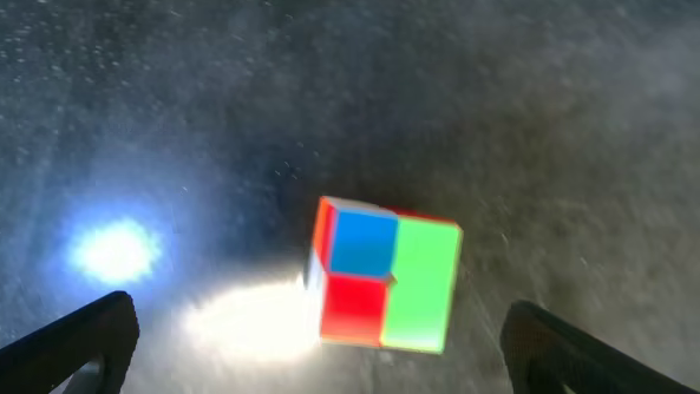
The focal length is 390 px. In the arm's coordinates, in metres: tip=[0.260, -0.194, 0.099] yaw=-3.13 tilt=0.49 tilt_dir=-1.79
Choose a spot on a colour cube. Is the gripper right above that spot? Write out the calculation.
Colour cube: at (384, 260)
Where the gripper would land: (300, 242)
Error right in the image ≈ 0.028 m
Error up in the image ≈ 0.003 m
Image right, in the arm's axes = (cos(yaw), sin(yaw)) = (cos(-3.13), sin(-3.13)) = (-1.000, -0.012)
Image up, in the arm's axes = (-sin(yaw), cos(yaw)) = (0.012, -1.000)
Move = error right * image right + error up * image up = 0.028 * (-1.000, -0.012) + 0.003 * (0.012, -1.000) = (-0.028, -0.003) m
New position = tip + move = (0.260, -0.194) + (-0.028, -0.003) = (0.232, -0.197) m
Length of the move = sqrt((-0.028)^2 + (-0.003)^2) = 0.028 m
Lined up (within 0.02 m)? 0.028 >= 0.02, so no
